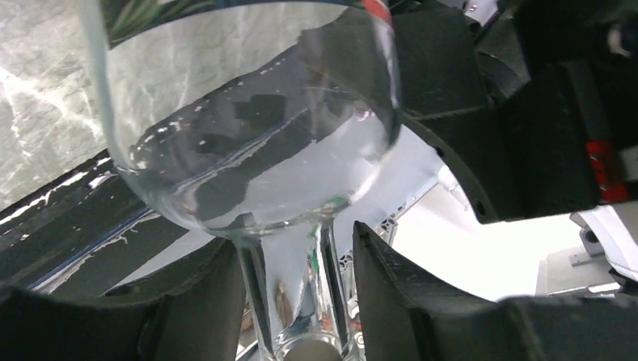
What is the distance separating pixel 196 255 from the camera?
9.9 cm

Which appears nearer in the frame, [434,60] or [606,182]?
[606,182]

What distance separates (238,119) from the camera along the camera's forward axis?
9.7 cm

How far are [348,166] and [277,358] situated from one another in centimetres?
7.1

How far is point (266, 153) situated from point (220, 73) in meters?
0.025

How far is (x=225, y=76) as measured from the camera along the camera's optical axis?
95mm

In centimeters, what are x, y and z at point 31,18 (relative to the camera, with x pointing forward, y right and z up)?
(15.5, -12.8, 7.2)

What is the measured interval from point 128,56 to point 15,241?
0.198 meters

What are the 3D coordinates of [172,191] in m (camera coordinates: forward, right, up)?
(0.099, -0.042, -0.003)

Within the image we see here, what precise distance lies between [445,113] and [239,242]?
4.03 inches

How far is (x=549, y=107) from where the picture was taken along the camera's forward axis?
0.119 meters

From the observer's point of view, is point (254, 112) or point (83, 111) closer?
point (254, 112)

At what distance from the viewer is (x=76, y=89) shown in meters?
0.184

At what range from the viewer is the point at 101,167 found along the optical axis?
22.2 centimetres

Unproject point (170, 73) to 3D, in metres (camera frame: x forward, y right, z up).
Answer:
(0.093, -0.040, 0.029)

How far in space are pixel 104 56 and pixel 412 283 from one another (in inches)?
3.99

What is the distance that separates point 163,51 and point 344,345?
110 mm

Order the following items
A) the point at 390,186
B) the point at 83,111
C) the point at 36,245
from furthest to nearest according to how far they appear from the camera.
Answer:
the point at 390,186
the point at 36,245
the point at 83,111

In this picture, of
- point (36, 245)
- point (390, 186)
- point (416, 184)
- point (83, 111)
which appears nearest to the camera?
point (83, 111)

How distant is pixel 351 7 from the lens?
103 mm

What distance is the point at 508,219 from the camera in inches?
5.84

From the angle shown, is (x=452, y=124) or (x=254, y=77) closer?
(x=254, y=77)

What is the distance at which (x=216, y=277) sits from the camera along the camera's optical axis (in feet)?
0.293
